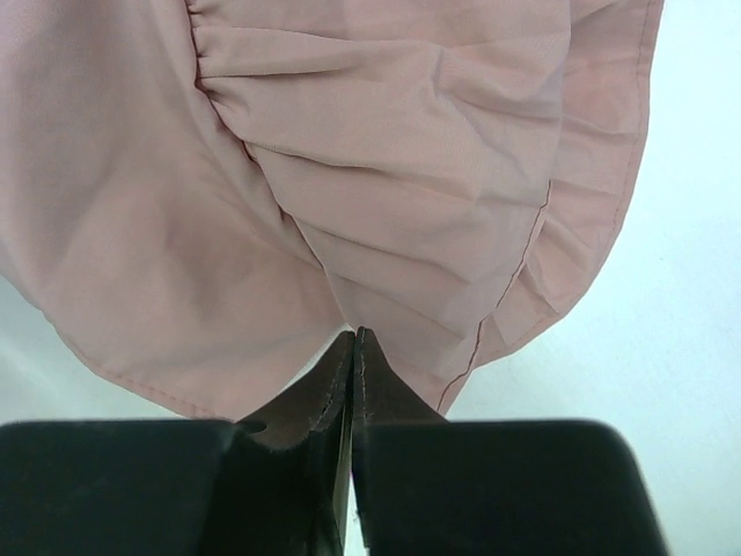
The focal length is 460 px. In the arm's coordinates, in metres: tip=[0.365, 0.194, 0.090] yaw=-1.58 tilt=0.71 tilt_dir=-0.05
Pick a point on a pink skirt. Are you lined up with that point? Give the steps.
Pink skirt: at (383, 174)
Spot straight below the gripper: (357, 327)
Offset right in the image ≈ 0.009 m
Offset up in the image ≈ 0.052 m
Image right, in the arm's axes = (cos(yaw), sin(yaw)) = (cos(-1.58), sin(-1.58)) = (-0.009, -1.000)
Image up, in the arm's axes = (-sin(yaw), cos(yaw)) = (1.000, -0.009)
Move = offset right * image right + offset up * image up = 0.009 * (-0.009, -1.000) + 0.052 * (1.000, -0.009) = (0.052, -0.009) m
Target = tip + move = (0.365, 0.194) + (0.052, -0.009) = (0.417, 0.185) m
Length of the move = sqrt(0.052^2 + (-0.009)^2) = 0.053 m
Lined up (within 0.02 m)? 0.053 >= 0.02, so no
